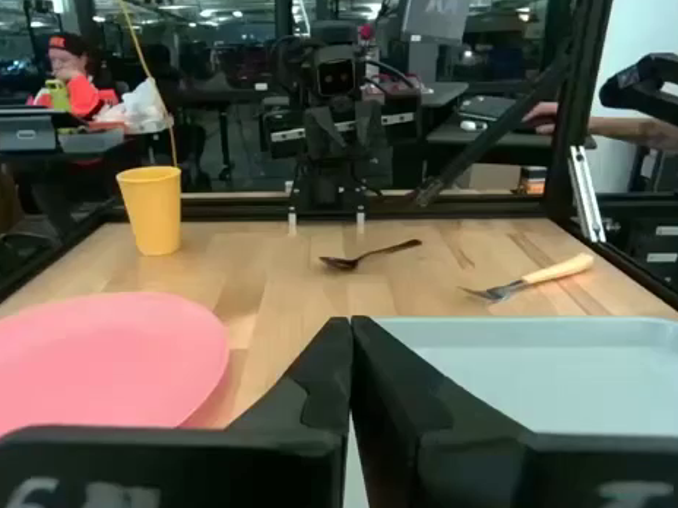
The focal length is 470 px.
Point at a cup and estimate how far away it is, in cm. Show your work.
Location: (148, 184)
Edge pixels: (149, 167), (149, 254)
Size in pixels = 254 - 167 = 87 px
Actual size ≈ 11.9 cm
Distance = focal length * actual size / size in pixels = 470 * 11.9 / 87 = 64.3 cm
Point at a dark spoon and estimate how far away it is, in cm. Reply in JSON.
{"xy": [347, 264], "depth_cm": 58.7}
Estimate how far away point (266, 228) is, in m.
0.723
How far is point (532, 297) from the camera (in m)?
0.507
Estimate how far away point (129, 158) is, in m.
2.337
